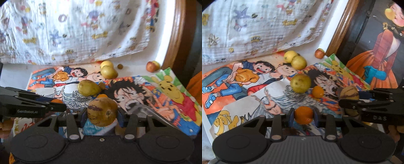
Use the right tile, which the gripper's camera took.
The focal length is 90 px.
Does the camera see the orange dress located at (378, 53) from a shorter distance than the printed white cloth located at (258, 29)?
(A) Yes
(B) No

(B)

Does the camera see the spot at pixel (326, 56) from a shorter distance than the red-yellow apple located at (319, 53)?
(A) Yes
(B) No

(B)

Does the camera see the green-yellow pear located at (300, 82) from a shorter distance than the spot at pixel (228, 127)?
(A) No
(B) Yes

(A)

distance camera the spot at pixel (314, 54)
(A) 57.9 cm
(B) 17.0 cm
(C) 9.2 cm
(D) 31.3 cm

(A)

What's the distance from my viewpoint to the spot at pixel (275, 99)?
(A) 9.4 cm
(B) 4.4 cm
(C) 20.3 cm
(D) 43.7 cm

(C)

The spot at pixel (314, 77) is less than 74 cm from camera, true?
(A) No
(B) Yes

(B)

